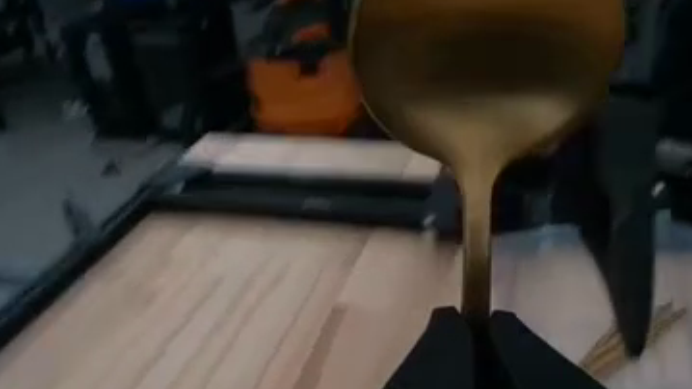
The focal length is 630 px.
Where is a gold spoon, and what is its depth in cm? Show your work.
Pixel: (486, 39)
Edge pixels: (350, 44), (554, 143)
Size in pixels = sqrt((554 - 350)^2 + (143 - 44)^2) = 227 px
True size: about 3.6 cm
Distance from the camera = focal length * true size / size in pixels = 630 * 3.6 / 227 = 10.0 cm
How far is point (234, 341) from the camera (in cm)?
49.0
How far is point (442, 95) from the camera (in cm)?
9.9
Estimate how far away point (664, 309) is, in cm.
49.4
